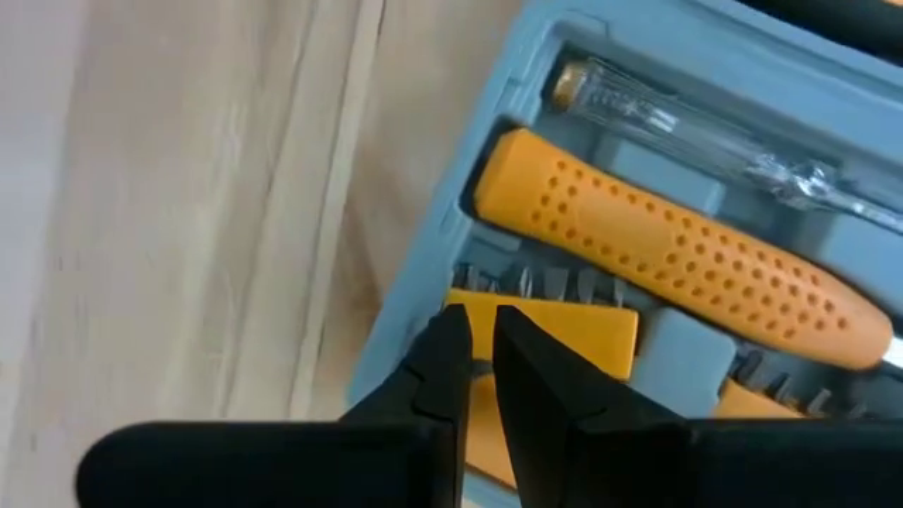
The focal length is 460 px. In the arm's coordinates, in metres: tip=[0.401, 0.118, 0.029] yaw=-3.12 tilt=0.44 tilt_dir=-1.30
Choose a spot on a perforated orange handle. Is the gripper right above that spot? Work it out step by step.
Perforated orange handle: at (546, 196)
Where the gripper would land: (498, 322)
Error right in the image ≈ 0.012 m
Error up in the image ≈ 0.032 m
Image right, in the arm's axes = (cos(yaw), sin(yaw)) = (cos(-3.12), sin(-3.12)) = (-1.000, -0.022)
Image up, in the arm's axes = (-sin(yaw), cos(yaw)) = (0.022, -1.000)
Move = error right * image right + error up * image up = 0.012 * (-1.000, -0.022) + 0.032 * (0.022, -1.000) = (-0.011, -0.032) m
New position = tip + move = (0.401, 0.118) + (-0.011, -0.032) = (0.390, 0.086) m
Distance to move = sqrt((-0.011)^2 + (-0.032)^2) = 0.034 m
Lined up (within 0.02 m)? 0.034 >= 0.02, so no
